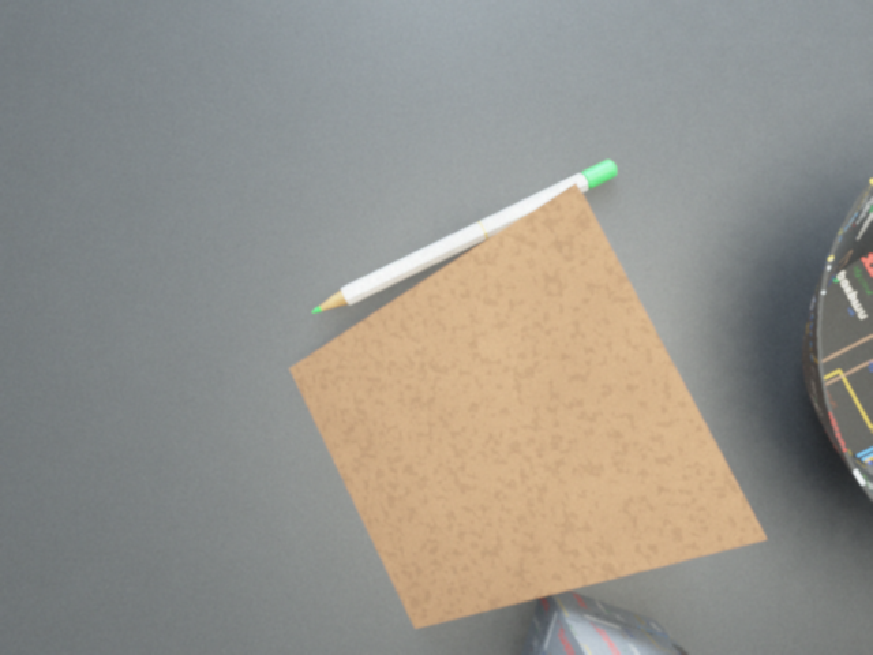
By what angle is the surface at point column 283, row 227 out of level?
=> Approx. 0 degrees
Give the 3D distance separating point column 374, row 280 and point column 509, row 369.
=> Approx. 0.082 meters
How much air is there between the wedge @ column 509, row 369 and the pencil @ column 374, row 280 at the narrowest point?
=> Approx. 0.011 meters
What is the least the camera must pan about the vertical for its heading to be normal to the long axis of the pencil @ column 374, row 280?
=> Approx. 26 degrees
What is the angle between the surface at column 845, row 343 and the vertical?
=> Approx. 90 degrees
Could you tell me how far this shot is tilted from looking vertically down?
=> Approx. 5 degrees
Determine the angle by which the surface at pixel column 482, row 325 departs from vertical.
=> Approx. 51 degrees
